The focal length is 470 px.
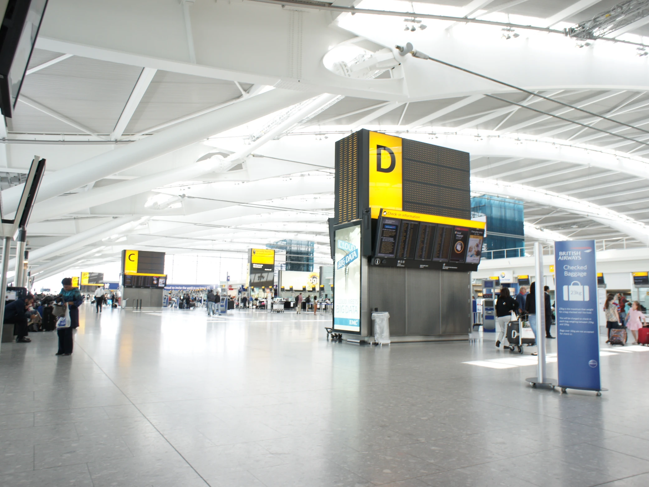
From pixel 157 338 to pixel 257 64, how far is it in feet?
24.0

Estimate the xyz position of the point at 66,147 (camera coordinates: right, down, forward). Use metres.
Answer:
(-9.24, -3.44, 16.46)

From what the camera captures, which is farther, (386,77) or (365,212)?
(386,77)

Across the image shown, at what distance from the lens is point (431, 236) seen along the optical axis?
13.7 meters

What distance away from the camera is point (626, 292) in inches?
1016

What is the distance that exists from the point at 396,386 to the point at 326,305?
112 feet

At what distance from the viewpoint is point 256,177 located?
24.0 metres

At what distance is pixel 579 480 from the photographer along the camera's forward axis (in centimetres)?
294

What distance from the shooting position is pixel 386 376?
6910mm

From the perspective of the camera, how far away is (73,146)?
16389 mm

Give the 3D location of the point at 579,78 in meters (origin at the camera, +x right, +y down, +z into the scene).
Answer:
(7.97, -5.16, 14.76)

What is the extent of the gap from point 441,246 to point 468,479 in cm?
1146

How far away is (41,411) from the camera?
171 inches

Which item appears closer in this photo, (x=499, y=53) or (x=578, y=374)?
(x=578, y=374)

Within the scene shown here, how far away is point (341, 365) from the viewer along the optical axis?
7.96m

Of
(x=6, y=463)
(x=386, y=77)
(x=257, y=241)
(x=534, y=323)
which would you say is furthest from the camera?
(x=257, y=241)

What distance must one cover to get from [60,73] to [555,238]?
168ft

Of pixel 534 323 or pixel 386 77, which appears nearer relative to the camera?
pixel 534 323

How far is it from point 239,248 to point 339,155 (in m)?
64.1

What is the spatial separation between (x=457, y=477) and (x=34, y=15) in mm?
4873

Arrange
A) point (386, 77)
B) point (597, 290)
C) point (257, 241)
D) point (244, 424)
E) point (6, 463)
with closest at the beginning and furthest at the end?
point (6, 463)
point (244, 424)
point (597, 290)
point (386, 77)
point (257, 241)

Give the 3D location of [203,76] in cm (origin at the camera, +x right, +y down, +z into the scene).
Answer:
(-302, -416, 1155)

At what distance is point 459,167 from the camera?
49.8ft
